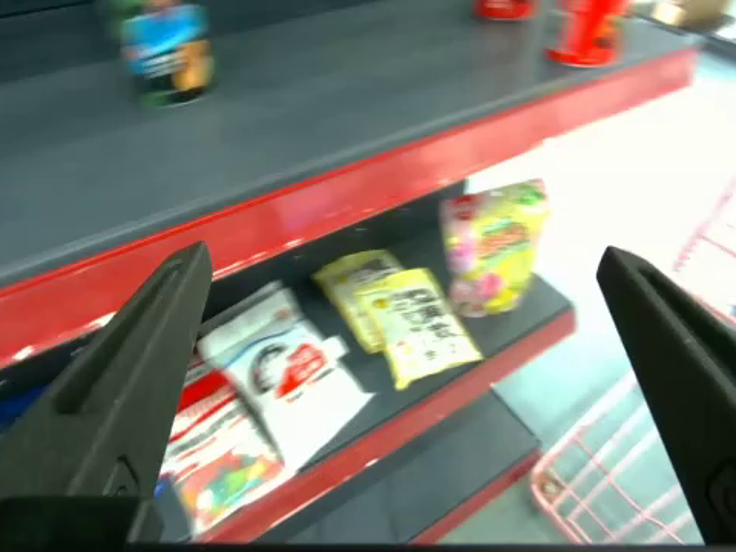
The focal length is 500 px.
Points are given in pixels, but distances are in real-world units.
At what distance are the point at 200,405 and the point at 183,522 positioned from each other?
0.133m

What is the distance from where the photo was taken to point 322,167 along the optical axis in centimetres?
35.2

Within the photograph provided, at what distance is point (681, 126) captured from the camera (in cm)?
231.1

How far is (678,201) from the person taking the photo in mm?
1917

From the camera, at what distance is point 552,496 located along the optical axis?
3.204ft

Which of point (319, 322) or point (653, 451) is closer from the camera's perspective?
point (319, 322)

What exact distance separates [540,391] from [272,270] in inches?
30.48

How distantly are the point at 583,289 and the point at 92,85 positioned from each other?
1.511m

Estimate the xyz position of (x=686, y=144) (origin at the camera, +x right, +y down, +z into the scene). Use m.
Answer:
(1.412, -0.580, 2.208)

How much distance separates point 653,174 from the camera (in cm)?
205.6

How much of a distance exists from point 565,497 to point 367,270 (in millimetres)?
651

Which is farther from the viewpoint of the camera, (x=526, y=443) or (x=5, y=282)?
(x=526, y=443)

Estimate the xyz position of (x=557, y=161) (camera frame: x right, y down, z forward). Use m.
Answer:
(0.801, -0.480, 2.114)

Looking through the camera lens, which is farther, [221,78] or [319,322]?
[319,322]

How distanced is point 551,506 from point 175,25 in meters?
0.982

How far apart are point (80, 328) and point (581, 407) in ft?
3.825

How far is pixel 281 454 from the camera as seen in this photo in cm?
62.6

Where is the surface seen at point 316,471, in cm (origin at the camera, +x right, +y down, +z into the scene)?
(-6.4, 24.8, 62.7)

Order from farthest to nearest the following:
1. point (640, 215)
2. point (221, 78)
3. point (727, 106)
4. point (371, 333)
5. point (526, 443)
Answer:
point (727, 106), point (640, 215), point (526, 443), point (371, 333), point (221, 78)

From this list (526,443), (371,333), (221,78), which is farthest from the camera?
(526,443)

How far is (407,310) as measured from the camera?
0.764 meters

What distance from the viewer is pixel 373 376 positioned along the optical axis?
27.98 inches

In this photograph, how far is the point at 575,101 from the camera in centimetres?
44.9
